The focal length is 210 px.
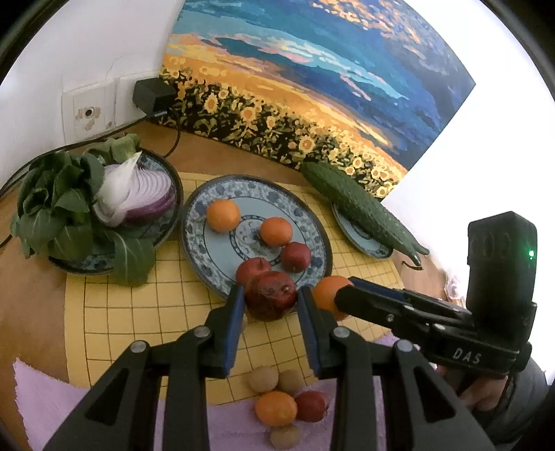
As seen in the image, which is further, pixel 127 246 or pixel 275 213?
pixel 275 213

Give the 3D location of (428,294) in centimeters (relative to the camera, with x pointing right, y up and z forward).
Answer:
(34.4, -12.3, 35.1)

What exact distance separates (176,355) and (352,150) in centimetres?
38.2

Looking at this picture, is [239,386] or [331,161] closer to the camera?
[239,386]

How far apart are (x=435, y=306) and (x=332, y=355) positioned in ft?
0.433

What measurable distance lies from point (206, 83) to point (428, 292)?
0.576 metres

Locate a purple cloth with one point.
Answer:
(45, 406)

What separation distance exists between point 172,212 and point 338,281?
164mm

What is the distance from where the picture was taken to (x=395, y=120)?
10.88 inches

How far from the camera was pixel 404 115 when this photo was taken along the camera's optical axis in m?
0.264

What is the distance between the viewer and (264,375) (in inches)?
5.49

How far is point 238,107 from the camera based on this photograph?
0.285 meters

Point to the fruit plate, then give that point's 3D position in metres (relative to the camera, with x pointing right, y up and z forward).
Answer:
(314, 222), at (0.060, 0.019, 0.273)

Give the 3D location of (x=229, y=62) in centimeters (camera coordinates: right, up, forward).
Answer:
(-5.6, 25.2, 22.6)

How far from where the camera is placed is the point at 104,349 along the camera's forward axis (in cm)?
11.3

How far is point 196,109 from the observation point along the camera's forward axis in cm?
28.3

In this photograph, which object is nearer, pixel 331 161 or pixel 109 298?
pixel 109 298

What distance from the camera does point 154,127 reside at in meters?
0.290

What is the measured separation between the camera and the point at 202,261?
185 millimetres
